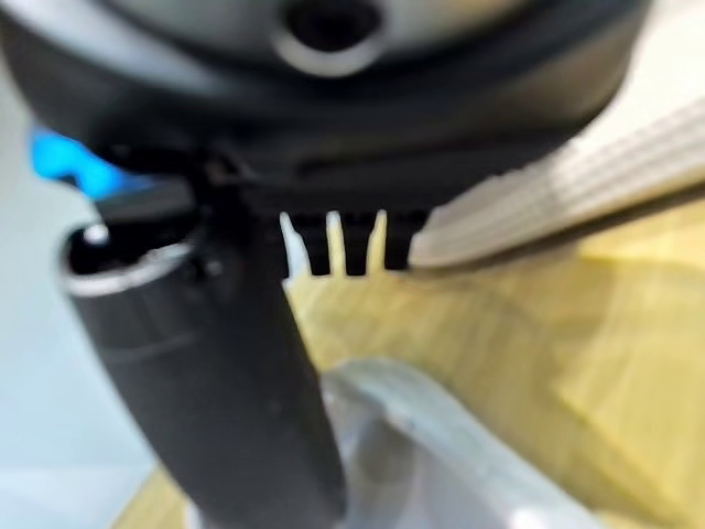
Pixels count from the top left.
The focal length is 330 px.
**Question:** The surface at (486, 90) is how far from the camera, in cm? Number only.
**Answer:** 4.6

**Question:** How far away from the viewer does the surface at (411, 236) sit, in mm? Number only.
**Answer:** 105

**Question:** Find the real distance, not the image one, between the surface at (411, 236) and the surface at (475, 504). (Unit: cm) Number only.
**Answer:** 8.1

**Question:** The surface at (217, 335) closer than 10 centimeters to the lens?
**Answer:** yes

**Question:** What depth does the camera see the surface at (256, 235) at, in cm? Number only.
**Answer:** 6.5

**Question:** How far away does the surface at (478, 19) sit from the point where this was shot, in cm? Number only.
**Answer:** 4.1

